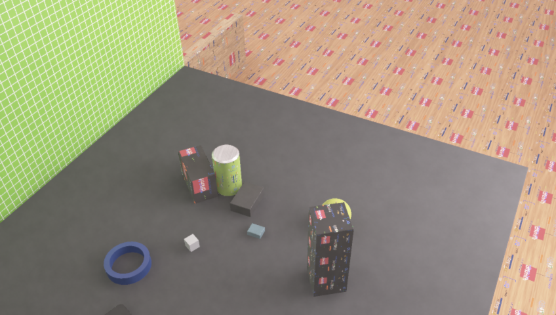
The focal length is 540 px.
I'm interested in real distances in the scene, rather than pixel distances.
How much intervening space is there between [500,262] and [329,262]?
416 mm

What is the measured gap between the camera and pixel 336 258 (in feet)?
3.509

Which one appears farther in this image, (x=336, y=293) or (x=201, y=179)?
(x=201, y=179)

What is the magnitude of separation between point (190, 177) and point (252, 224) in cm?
19.0

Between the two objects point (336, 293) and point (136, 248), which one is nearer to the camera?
point (336, 293)

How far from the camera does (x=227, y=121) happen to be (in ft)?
5.225

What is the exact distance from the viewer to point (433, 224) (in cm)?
128.9

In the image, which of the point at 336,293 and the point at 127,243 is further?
the point at 127,243

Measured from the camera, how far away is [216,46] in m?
2.668

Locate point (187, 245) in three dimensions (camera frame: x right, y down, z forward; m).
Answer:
(-0.208, 0.202, 1.242)

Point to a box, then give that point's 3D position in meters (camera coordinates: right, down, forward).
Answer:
(198, 174), at (-0.193, 0.041, 1.314)

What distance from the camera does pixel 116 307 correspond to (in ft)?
3.685

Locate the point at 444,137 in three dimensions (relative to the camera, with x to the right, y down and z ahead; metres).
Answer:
(0.770, -0.092, 2.498)

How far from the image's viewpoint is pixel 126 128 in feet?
5.170

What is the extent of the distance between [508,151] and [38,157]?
1945 mm

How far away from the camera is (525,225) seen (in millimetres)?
2104

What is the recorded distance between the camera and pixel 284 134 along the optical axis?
60.70 inches

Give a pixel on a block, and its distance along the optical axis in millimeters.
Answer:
(256, 231), 1265 millimeters

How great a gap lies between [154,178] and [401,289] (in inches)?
26.88
